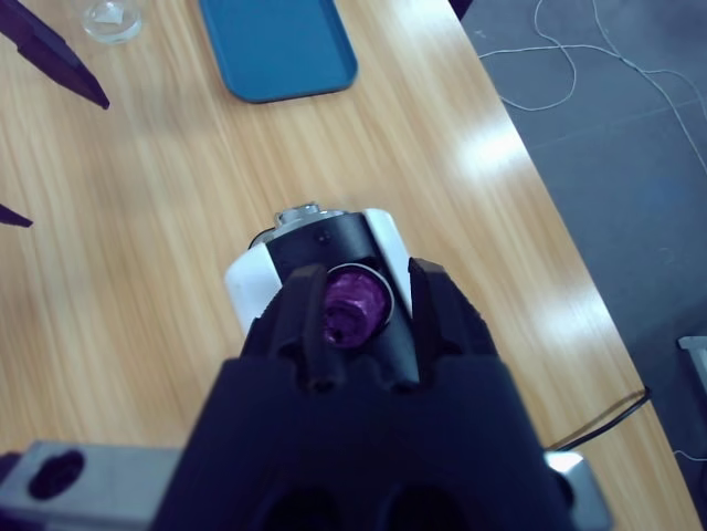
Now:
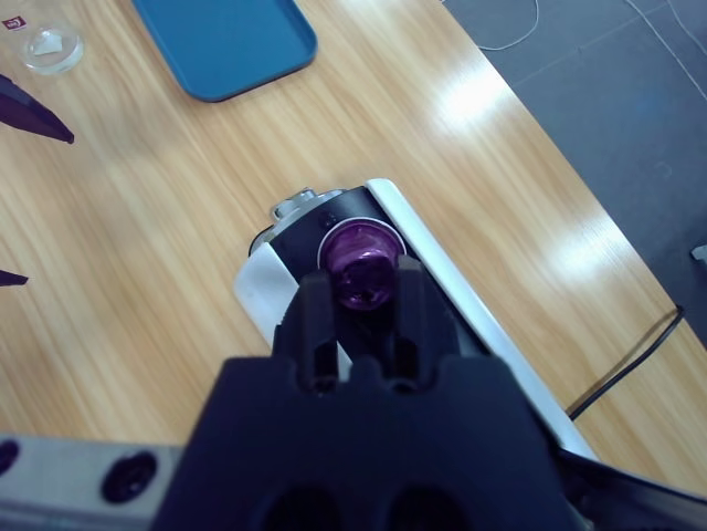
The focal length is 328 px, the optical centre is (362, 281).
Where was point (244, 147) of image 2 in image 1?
[269, 149]
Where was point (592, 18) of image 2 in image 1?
[624, 100]
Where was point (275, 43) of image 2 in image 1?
[319, 63]
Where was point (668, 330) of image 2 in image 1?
[632, 408]
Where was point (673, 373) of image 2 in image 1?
[629, 451]
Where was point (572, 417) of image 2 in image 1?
hidden
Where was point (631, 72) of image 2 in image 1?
[651, 158]
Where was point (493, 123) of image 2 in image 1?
[504, 178]
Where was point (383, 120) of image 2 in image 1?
[403, 153]
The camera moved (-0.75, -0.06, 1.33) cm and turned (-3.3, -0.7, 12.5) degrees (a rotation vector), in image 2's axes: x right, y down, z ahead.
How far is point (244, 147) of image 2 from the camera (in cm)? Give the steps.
Match in image 1: (269, 149)
Lens distortion: small
Corrected for the turn = (269, 149) rotated by (3.3, 0.7, -12.5) degrees = (242, 151)
Shift in y = 151 - 147 = 4 px, too small to triangulate
Estimated depth: about 36.2 cm
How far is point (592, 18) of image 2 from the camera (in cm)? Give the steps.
Match in image 1: (624, 100)
Lens distortion: too large to triangulate
Estimated depth: about 147.8 cm
